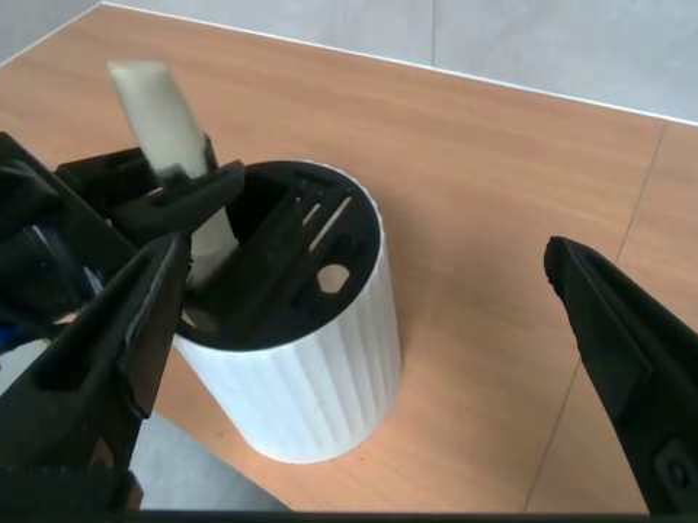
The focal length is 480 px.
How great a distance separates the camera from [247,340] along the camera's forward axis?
0.258 m

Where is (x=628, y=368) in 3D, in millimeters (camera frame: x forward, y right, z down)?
(93, 55, 21)

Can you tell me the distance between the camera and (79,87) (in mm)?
880

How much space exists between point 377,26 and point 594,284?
0.720m

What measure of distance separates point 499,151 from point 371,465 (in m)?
0.434

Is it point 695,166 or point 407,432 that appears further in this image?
point 695,166

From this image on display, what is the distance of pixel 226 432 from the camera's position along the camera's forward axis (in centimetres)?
42.9

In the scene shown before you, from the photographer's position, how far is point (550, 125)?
0.637 metres

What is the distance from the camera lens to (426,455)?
40.4cm

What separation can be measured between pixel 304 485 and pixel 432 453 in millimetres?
112

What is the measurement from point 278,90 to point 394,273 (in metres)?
0.429

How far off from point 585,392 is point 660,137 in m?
0.371

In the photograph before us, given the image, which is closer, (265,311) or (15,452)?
(15,452)

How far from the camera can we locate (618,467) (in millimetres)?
386

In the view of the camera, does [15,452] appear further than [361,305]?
No

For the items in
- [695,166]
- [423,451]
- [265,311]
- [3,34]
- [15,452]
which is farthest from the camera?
[3,34]

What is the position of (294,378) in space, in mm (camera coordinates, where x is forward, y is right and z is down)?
(279, -32, 70)

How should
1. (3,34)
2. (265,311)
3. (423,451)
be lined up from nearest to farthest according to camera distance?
(265,311) < (423,451) < (3,34)

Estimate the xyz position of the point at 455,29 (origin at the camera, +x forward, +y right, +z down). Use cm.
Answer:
(66.6, 15.2, -33.0)

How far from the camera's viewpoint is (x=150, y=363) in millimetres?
96

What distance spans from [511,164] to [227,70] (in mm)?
531

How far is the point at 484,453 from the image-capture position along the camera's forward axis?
0.401m

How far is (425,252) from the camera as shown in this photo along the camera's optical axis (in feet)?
1.779
